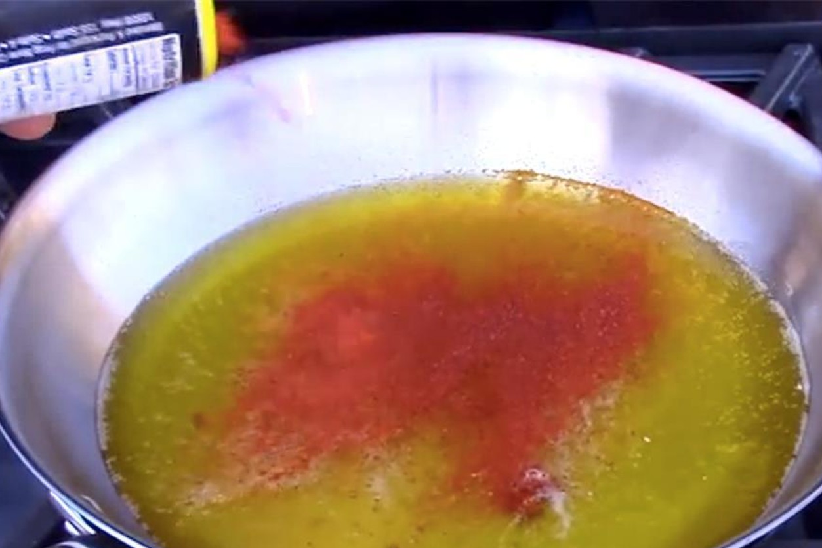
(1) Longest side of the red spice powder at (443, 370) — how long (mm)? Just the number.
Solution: 145
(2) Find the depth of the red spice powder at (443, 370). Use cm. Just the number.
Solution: 66.2
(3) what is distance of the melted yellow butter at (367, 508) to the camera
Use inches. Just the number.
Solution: 24.2
